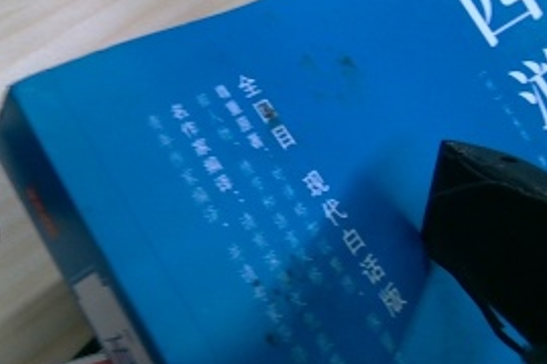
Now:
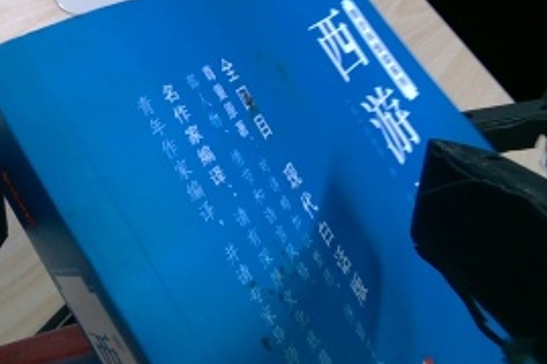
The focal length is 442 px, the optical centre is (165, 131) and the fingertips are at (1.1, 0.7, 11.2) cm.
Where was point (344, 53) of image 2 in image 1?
[501, 6]
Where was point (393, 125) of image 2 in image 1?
out of view
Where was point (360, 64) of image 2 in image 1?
[527, 18]
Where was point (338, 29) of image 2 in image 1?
out of view
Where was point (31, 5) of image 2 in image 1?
out of view
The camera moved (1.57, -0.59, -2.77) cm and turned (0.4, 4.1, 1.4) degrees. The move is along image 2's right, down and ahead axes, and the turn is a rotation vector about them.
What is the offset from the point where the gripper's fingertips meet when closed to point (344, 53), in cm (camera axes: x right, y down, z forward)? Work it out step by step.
Match in image 1: (501, 6)
Lens distortion: small
With the camera's turn undone = (501, 6) rotated by (-0.4, -4.1, -1.4) degrees = (450, 8)
Disparity in x = 450 - 344 = 106 px
Pixels from centre = 450 - 165 = 285 px
Depth = (focal length * move right - pixels from centre * move ahead) / disparity = (442 * 1.57 - 285 * (-2.77)) / 106 = (693.94 - (-789.45)) / 106 = 1483.39 / 106 = 14.0 cm
Right of the camera = (x - centre x) * depth / focal length = (344 - 165) * 14.0 / 442 = 5.7 cm
Down from the camera = (y - centre y) * depth / focal length = (53 - 131) * 14.0 / 442 = -2.5 cm
Offset = (right, down, depth) - fingertips = (5.7, -2.5, 14.0) - (1.1, 0.7, 11.2) = (4.6, -3.2, 2.8) cm
Would closing now pinch that exact spot? no
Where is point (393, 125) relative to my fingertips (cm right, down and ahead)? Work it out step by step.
Match in image 1: out of view, so can't triangulate
Depth ≈ 14.9 cm
Right of the camera = (x - centre x) * depth / focal length = (393 - 165) * 14.9 / 442 = 7.7 cm
Down from the camera = (y - centre y) * depth / focal length = (125 - 131) * 14.9 / 442 = -0.2 cm
Offset = (right, down, depth) - fingertips = (7.7, -0.2, 14.9) - (1.1, 0.7, 11.2) = (6.6, -0.9, 3.7) cm
Would closing now pinch that exact spot? no
